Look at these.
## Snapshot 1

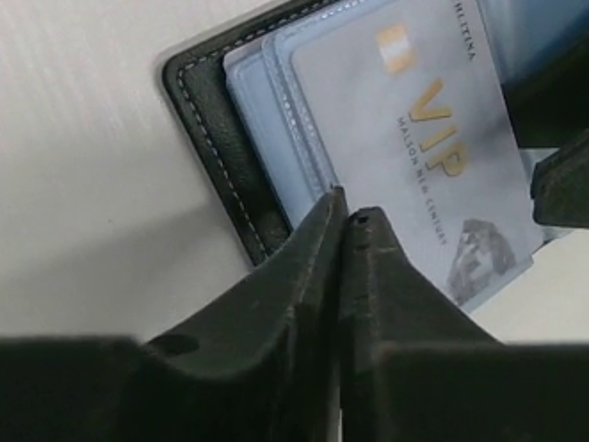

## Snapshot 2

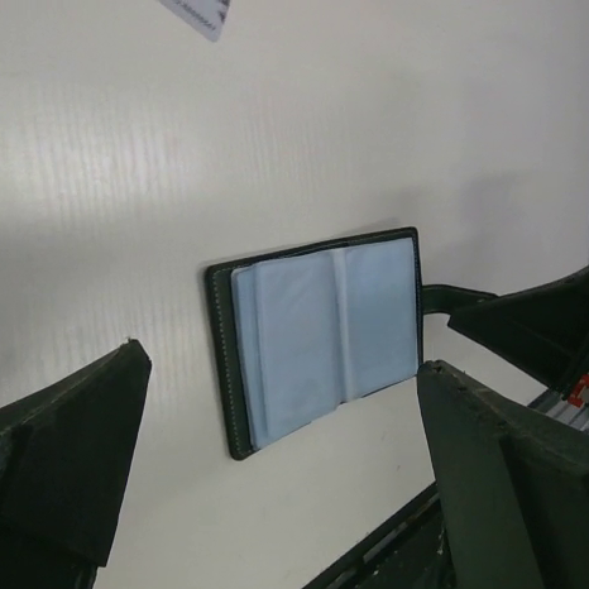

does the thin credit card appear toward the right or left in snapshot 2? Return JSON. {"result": "left"}
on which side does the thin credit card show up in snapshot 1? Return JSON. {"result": "right"}
